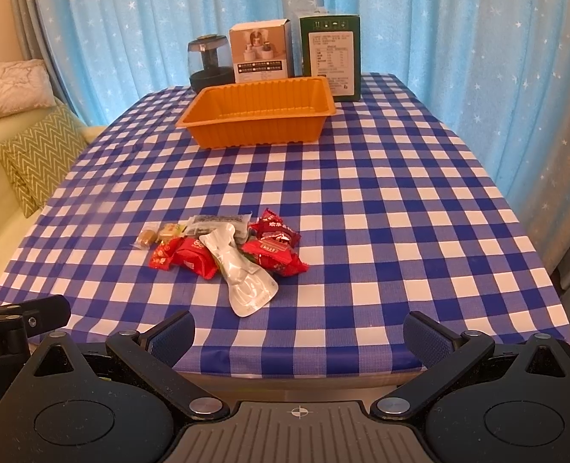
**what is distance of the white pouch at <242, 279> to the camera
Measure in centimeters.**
I'd estimate 32.4 centimeters.

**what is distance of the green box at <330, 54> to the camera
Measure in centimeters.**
I'd estimate 60.7 centimeters.

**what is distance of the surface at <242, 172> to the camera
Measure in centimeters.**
I'd estimate 50.5 centimeters.

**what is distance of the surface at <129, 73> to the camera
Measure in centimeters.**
I'd estimate 115.5 centimeters.

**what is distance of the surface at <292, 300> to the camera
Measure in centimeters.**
I'd estimate 32.2 centimeters.

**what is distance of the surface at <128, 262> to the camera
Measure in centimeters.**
I'd estimate 38.2 centimeters.

